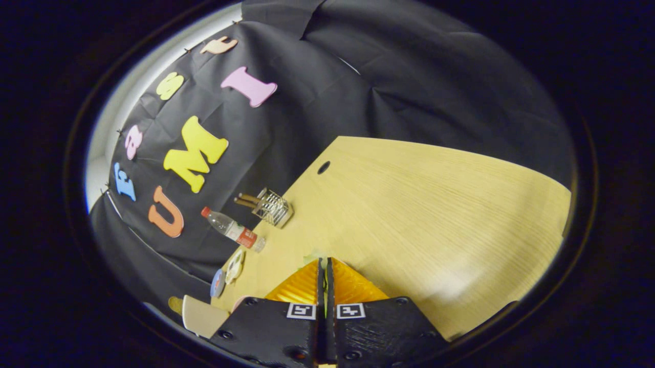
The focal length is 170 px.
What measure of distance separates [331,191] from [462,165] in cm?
30.1

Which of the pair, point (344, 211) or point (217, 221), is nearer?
point (344, 211)

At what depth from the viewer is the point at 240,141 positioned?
0.667 meters

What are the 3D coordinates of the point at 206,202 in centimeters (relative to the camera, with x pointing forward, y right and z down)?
(68.4, -67.1, 9.5)

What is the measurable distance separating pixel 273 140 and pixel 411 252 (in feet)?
2.449

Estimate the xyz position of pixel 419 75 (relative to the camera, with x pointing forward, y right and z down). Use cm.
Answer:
(39.9, 32.5, -47.5)

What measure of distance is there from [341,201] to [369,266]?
18.5cm

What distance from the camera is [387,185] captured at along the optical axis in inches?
11.15

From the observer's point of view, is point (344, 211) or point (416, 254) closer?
point (416, 254)

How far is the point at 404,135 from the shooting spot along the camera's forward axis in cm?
80.7

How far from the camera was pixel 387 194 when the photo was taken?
0.267m

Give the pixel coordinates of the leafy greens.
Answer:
[317, 253]

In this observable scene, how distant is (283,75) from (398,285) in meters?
0.940

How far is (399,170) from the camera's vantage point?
0.284 meters

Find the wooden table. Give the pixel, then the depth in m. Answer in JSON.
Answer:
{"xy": [435, 215], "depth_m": 0.175}

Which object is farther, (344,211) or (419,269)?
(344,211)

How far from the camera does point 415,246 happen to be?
16.4 cm

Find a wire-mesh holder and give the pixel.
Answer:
(274, 207)

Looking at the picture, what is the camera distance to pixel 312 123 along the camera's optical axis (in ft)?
2.419

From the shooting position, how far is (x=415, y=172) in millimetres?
252

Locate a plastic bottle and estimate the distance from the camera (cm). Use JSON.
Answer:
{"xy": [232, 230], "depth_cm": 40.3}
